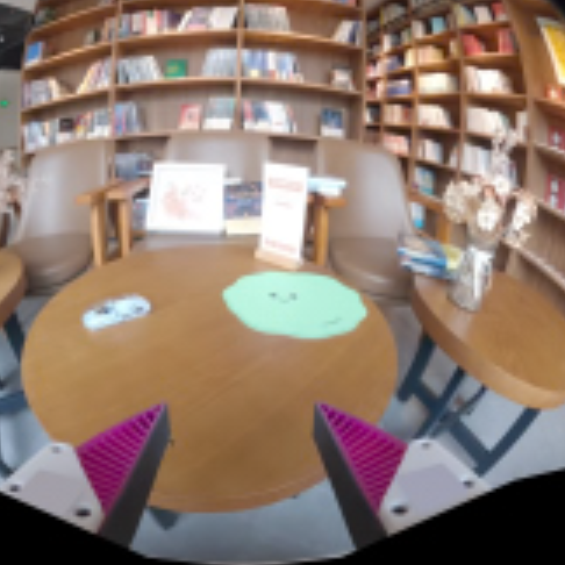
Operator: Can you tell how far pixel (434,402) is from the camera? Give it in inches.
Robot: about 36.1 in
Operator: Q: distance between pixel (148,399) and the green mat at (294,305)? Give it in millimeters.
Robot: about 299 mm
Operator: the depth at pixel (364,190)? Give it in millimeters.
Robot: about 1277 mm
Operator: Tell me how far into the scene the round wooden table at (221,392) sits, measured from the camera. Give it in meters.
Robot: about 0.340 m
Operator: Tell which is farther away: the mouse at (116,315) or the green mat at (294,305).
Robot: the green mat
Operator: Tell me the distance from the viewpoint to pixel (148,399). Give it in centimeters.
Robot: about 31.0 cm
